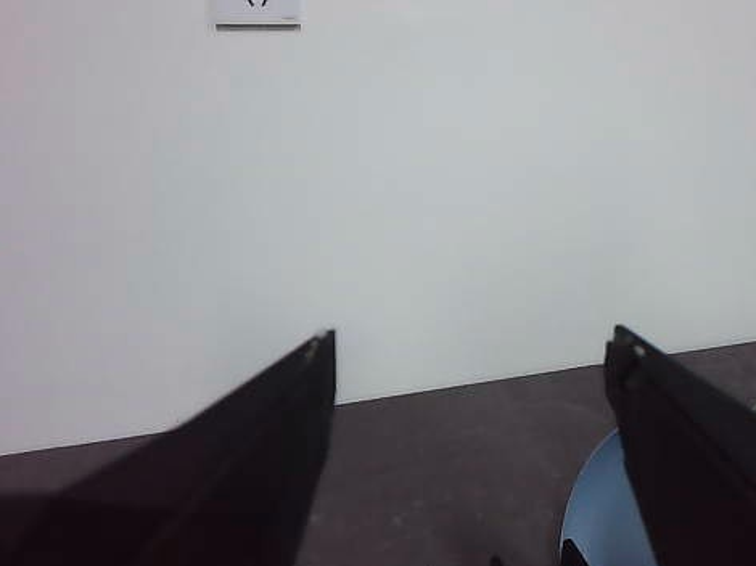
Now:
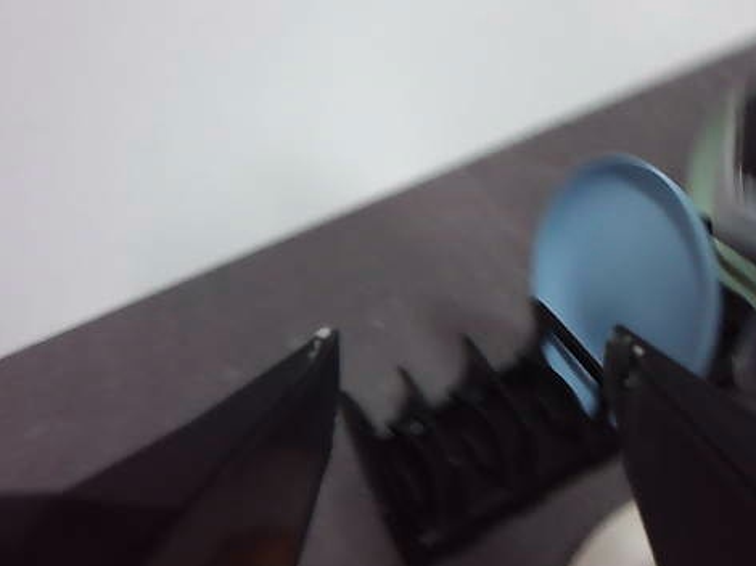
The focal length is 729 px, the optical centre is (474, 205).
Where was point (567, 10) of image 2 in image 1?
[623, 267]
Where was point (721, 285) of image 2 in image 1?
out of view
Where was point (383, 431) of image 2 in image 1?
out of view
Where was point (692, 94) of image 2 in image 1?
[722, 369]
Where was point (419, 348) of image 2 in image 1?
[435, 557]
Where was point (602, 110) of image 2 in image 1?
hidden
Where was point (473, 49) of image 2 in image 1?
[536, 280]
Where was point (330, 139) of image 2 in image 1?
[390, 329]
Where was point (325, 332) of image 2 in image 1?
on the gripper
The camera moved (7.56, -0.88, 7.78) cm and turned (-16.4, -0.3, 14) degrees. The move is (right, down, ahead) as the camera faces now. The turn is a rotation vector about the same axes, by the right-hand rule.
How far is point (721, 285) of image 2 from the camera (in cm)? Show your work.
Same point in image 1: out of view, so can't triangulate
Estimated depth ≈ 47.4 cm
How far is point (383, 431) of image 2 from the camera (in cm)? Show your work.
Same point in image 1: out of view, so can't triangulate
Estimated depth ≈ 59.4 cm
